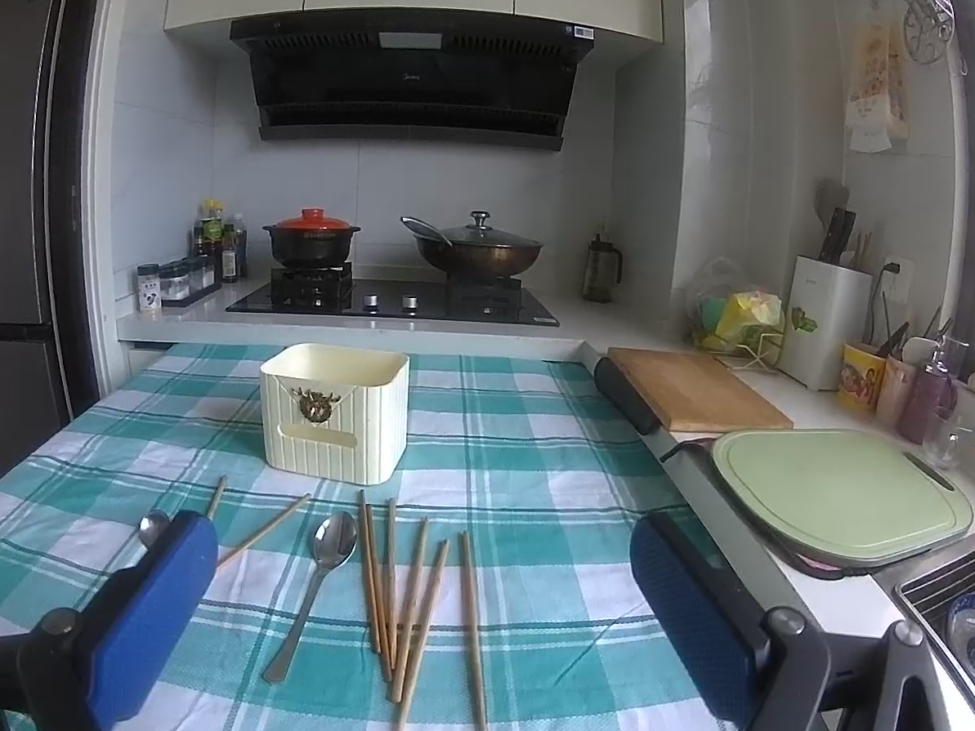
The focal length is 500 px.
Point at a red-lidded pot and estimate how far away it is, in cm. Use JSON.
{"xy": [314, 240], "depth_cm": 118.0}
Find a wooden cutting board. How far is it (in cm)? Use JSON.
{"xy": [690, 391], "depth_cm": 68.2}
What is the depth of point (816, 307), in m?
0.750
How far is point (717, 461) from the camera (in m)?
0.488
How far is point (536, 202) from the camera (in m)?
1.459
